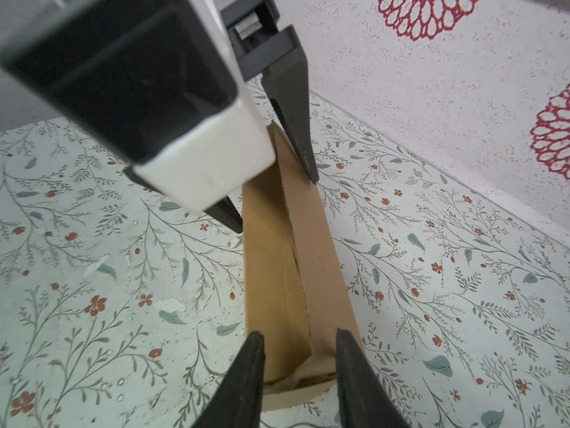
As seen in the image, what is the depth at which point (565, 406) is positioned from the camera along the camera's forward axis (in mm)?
252

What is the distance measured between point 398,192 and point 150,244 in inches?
15.97

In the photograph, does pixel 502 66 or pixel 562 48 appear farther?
pixel 502 66

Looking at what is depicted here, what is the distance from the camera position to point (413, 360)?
26.5 centimetres

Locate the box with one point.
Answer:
(316,258)

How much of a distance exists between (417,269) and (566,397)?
0.196 metres

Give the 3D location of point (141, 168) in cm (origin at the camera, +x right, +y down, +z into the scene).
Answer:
(-3.3, -1.0, 5.8)

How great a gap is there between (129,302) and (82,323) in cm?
4.1

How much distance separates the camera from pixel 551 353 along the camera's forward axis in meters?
0.285

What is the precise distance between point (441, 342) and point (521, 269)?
0.707 feet

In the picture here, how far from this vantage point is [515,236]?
0.401 meters

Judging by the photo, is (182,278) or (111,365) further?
(182,278)

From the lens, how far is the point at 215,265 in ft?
1.003

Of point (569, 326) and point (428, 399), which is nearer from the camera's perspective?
point (428, 399)

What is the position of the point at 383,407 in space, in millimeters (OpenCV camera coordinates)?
(25, 45, 60)

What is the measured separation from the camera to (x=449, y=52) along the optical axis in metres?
0.428

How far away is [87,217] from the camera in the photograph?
1.073ft

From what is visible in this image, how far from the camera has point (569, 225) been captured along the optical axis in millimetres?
419
